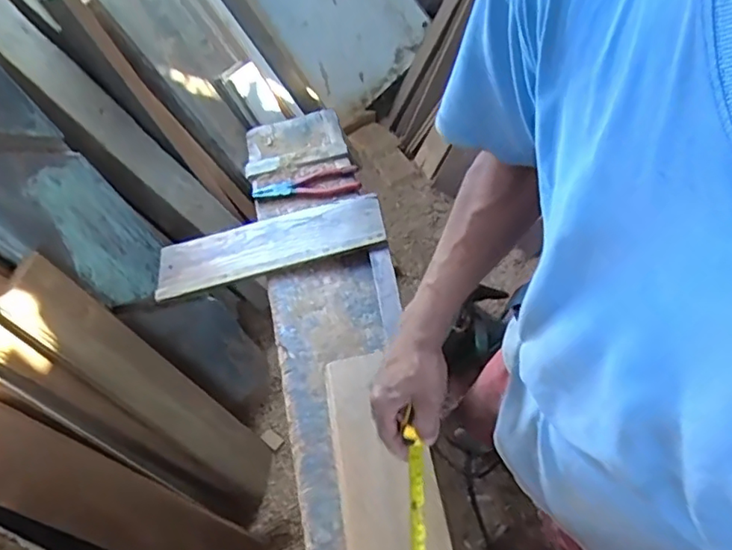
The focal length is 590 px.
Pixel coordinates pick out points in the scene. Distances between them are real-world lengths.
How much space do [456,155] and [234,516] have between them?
3.930ft

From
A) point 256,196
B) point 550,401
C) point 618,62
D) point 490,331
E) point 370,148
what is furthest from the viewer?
point 370,148

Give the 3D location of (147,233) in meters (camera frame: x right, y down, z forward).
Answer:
(-0.423, -0.080, 1.134)

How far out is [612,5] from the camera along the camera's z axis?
0.256 metres

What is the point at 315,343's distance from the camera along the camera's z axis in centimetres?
89.6

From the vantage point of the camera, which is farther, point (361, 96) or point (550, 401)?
point (361, 96)

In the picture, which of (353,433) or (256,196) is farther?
(256,196)

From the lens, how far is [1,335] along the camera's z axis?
0.834 m

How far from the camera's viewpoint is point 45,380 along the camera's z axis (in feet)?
2.904

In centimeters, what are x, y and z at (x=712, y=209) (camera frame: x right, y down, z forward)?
(14.2, -2.7, 24.0)

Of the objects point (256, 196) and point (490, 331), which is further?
point (490, 331)

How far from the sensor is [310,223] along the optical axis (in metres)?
1.030

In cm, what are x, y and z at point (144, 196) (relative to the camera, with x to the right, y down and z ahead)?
(-46.0, -16.4, 121.7)

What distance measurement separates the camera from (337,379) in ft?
2.669

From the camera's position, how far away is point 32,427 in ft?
2.906

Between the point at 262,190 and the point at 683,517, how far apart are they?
2.963 feet

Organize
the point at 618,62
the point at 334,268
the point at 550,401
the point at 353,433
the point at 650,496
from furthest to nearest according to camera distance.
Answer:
the point at 334,268, the point at 353,433, the point at 550,401, the point at 650,496, the point at 618,62

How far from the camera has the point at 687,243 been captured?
0.851 ft

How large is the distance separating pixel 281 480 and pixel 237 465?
0.117 m

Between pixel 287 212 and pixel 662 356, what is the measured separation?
820mm

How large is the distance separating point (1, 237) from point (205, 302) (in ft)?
1.520

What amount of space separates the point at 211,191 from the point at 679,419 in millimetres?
1274

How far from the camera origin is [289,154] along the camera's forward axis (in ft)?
3.825
